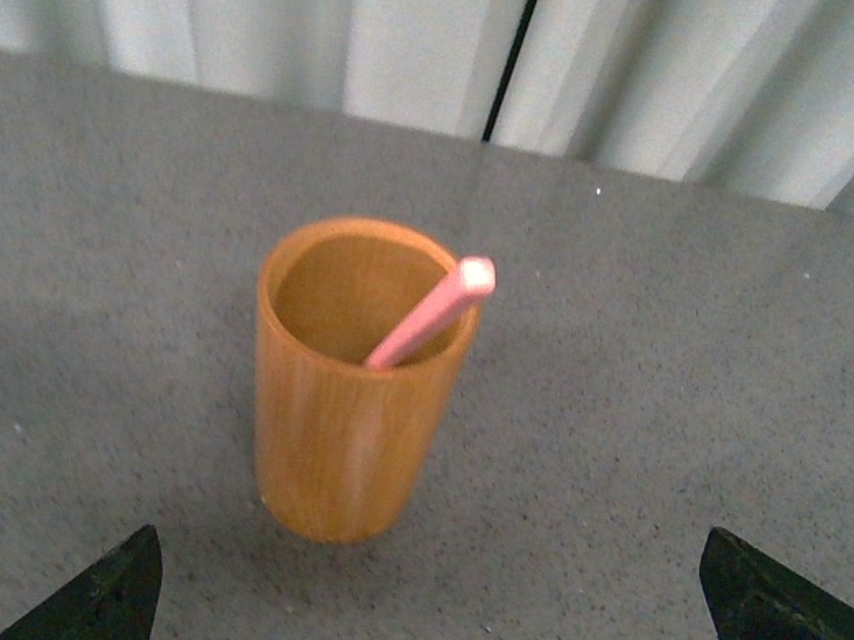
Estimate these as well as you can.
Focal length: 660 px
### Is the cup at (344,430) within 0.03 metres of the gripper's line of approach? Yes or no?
no

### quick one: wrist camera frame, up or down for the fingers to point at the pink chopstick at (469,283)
up

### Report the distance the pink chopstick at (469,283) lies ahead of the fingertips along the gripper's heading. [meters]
0.053

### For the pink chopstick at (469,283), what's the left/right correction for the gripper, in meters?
0.013 right

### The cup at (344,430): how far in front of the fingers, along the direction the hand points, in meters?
0.115

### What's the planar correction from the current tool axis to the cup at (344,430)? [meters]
0.016 left, 0.053 down

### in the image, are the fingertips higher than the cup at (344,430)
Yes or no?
no

